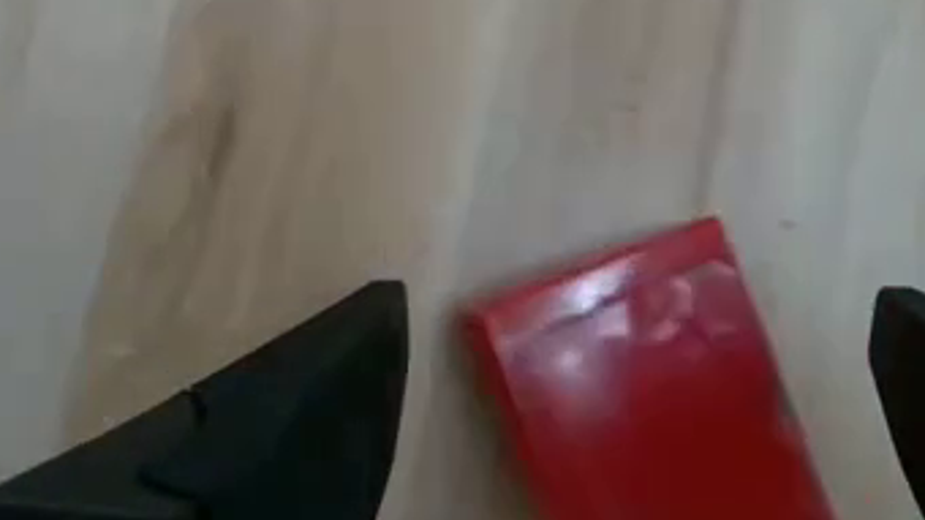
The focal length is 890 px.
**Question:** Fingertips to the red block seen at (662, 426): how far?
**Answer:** About 1.4 cm.

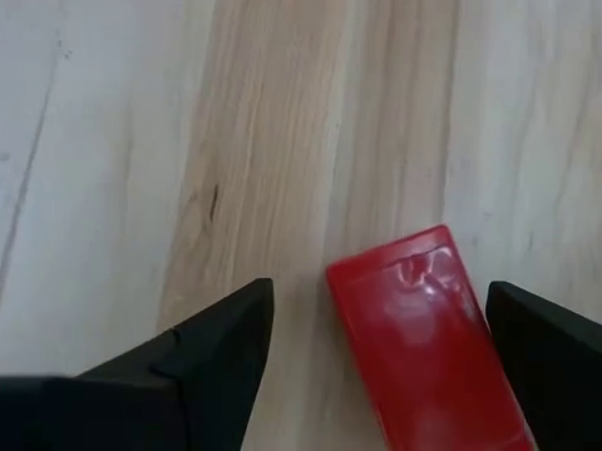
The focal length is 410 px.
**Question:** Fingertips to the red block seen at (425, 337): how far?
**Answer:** About 1.5 cm.

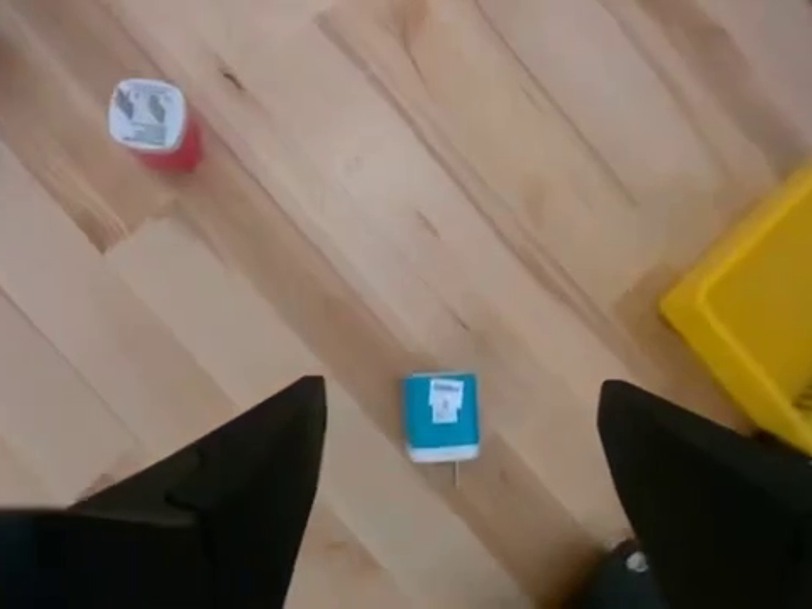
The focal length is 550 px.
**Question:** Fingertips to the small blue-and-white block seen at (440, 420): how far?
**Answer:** About 14.1 cm.

